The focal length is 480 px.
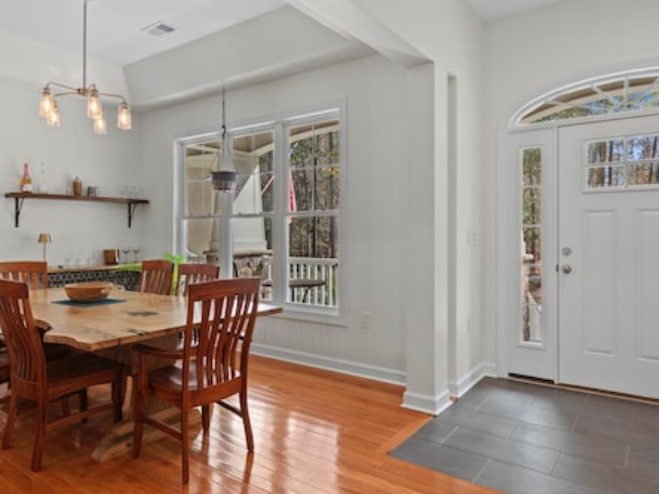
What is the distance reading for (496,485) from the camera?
7.68ft

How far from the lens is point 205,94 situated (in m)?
5.34

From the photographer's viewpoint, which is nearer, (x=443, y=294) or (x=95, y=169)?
(x=443, y=294)

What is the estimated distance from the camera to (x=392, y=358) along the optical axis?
13.3ft

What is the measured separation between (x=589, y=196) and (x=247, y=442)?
10.1 feet

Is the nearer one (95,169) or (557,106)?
(557,106)

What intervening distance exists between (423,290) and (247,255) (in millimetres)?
2442

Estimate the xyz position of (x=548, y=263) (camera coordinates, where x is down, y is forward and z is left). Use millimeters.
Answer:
(134, 3884, -1804)

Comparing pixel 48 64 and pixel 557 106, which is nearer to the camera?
pixel 557 106

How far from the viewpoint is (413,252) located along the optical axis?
347cm

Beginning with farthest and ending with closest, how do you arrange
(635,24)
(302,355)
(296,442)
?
(302,355), (635,24), (296,442)

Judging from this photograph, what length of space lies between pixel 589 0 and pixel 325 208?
2698 millimetres

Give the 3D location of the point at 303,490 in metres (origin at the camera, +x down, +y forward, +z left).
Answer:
(1.18, 2.33, 0.12)

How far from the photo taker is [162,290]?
4.12 meters

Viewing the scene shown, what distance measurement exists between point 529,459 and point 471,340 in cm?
143

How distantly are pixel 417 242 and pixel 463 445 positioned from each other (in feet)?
4.53

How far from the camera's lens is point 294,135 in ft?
15.8

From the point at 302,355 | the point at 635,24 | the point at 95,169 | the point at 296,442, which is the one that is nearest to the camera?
the point at 296,442

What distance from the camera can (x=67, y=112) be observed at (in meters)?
5.40

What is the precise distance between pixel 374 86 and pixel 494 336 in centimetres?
240

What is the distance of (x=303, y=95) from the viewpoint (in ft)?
15.1

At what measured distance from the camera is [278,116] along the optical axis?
4.79 metres

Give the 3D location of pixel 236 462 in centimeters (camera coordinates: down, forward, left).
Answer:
(118, 263, 50)
